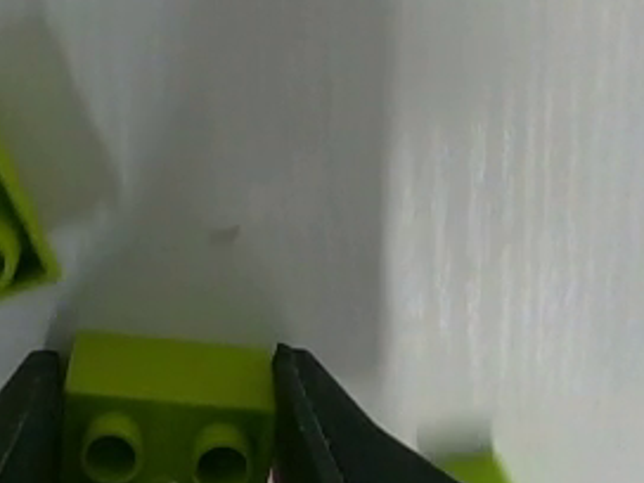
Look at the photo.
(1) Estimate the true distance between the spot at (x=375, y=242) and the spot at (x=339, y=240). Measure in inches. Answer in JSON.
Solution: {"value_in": 0.2}
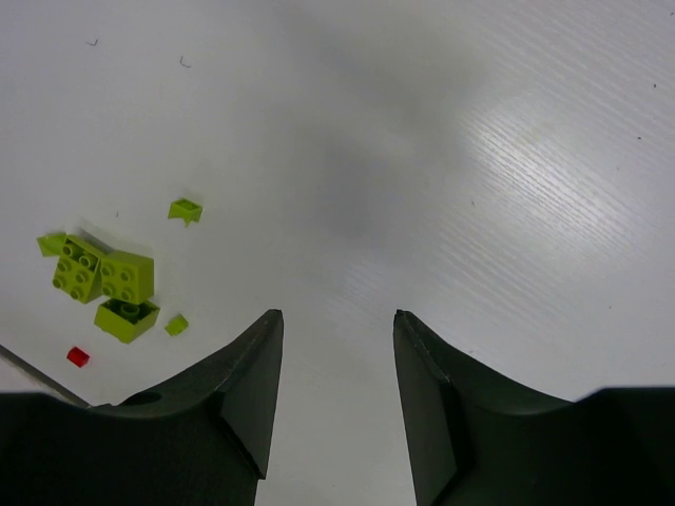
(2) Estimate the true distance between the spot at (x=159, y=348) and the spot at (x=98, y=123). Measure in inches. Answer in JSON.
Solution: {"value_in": 7.1}
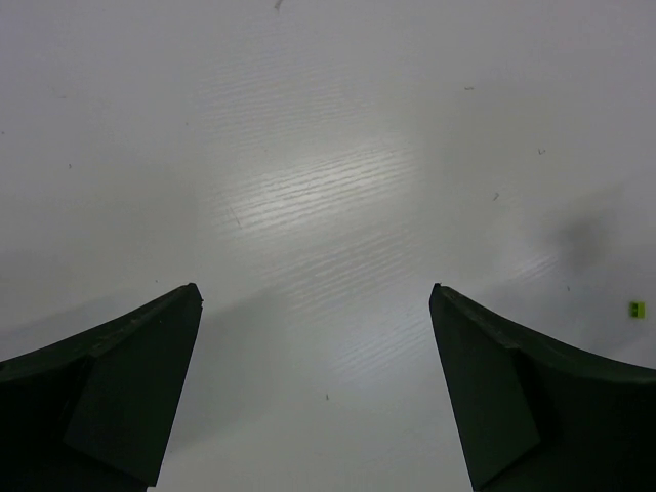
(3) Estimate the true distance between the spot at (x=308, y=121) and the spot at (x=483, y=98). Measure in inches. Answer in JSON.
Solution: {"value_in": 6.0}
